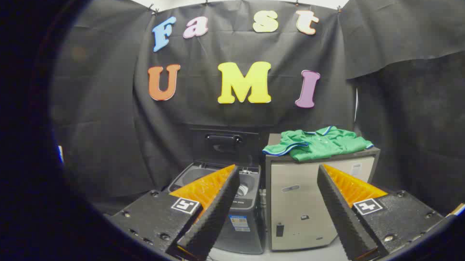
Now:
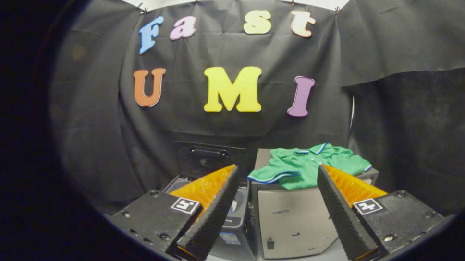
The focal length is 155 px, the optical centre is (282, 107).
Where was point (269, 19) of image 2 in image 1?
[276, 19]
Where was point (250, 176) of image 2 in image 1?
[264, 150]
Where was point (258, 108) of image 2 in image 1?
[268, 99]
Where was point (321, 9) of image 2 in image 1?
[323, 9]
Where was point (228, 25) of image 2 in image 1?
[238, 24]
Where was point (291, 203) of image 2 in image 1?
[301, 177]
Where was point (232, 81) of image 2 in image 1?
[244, 75]
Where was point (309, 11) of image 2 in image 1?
[313, 10]
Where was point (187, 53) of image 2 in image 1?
[200, 50]
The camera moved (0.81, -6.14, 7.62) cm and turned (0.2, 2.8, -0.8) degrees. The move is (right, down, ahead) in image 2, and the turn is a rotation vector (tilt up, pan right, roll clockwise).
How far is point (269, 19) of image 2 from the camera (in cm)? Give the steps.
Same point in image 1: (276, 19)
Lens distortion: too large to triangulate
Depth by eye ~ 92.8 cm
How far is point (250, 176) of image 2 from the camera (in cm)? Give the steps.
Same point in image 1: (264, 150)
Lens distortion: too large to triangulate
Depth by eye ~ 36.4 cm
